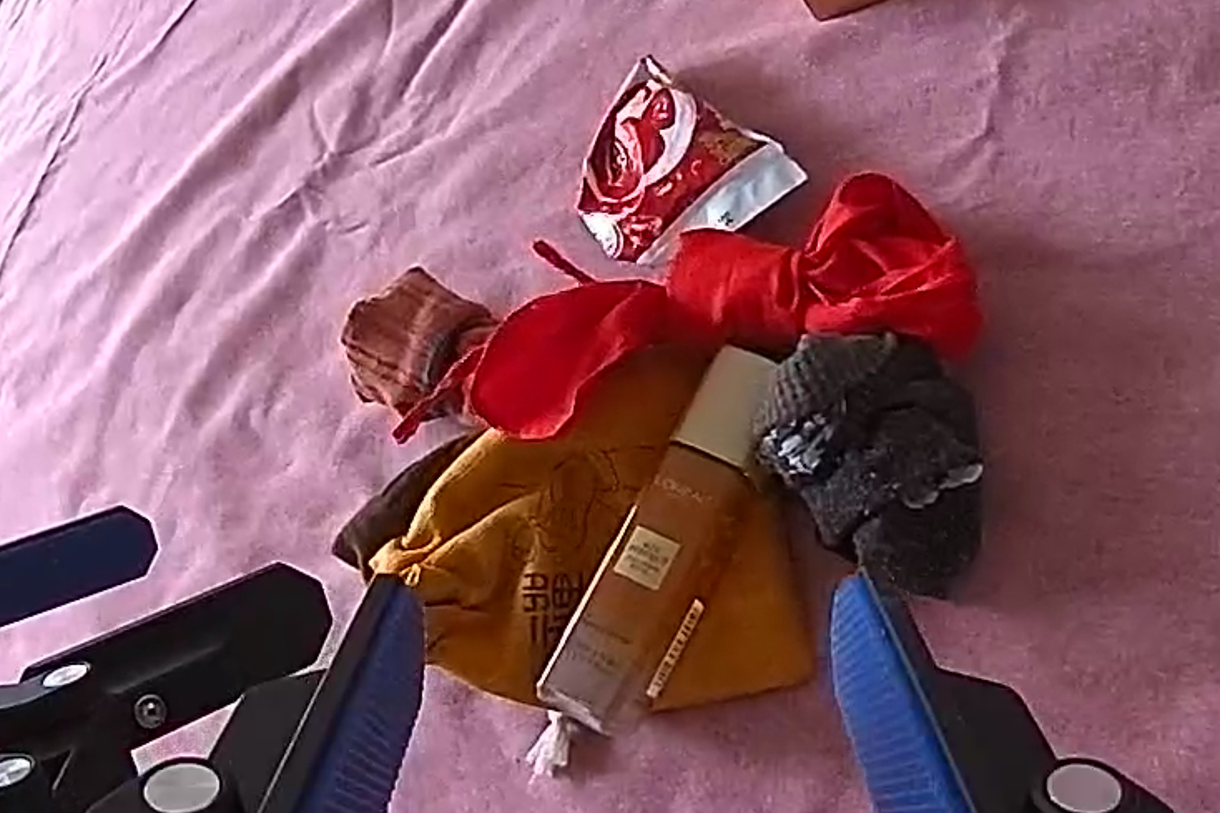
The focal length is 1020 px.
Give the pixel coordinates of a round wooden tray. Round wooden tray not visible
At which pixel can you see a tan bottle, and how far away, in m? (x=655, y=551), 0.289 m
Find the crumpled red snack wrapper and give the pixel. (x=677, y=168)
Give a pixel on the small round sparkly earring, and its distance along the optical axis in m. Can't see any small round sparkly earring
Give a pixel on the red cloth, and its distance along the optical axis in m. (x=745, y=293), 0.304 m
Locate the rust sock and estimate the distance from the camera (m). (x=413, y=343), 0.361 m
